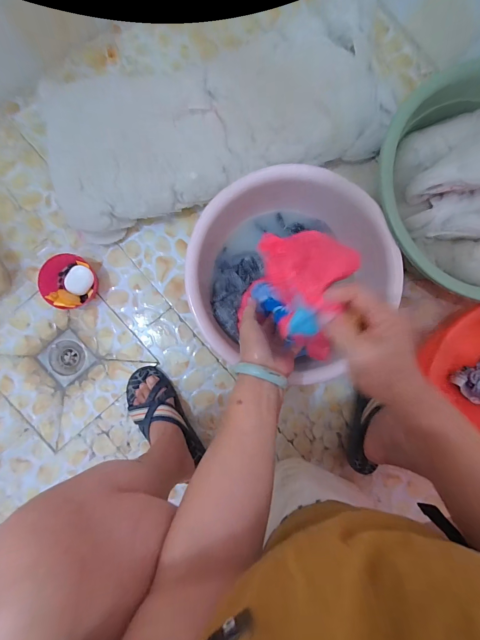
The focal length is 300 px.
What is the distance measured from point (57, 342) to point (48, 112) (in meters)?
0.47

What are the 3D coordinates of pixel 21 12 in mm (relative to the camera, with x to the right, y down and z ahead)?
(-424, -596, 579)

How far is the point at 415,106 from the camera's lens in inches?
20.86

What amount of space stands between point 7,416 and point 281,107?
866mm

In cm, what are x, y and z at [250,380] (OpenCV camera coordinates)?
(1.3, 7.4, 36.5)

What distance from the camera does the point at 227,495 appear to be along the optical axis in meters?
0.28

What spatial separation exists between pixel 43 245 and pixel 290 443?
2.326 ft

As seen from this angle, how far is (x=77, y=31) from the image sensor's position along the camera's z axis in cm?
62.3

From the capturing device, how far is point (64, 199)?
1.975 ft

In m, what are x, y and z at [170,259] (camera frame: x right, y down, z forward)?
(-0.161, -0.140, 0.689)

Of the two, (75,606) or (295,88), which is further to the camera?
(295,88)

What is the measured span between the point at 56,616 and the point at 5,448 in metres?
0.62

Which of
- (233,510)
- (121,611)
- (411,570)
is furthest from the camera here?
(233,510)

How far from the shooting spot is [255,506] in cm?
28.2

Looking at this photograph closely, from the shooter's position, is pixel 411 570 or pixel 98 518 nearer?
pixel 411 570

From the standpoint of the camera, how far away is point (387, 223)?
554 millimetres

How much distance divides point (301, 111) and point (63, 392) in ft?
2.57

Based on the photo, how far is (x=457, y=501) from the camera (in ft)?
0.92

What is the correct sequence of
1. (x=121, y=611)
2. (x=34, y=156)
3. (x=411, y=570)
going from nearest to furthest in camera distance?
1. (x=411, y=570)
2. (x=121, y=611)
3. (x=34, y=156)

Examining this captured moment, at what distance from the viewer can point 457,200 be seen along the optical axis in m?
0.57

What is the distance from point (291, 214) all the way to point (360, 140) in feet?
0.76

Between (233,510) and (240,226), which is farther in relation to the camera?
(240,226)

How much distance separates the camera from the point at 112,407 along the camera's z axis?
67.5 centimetres
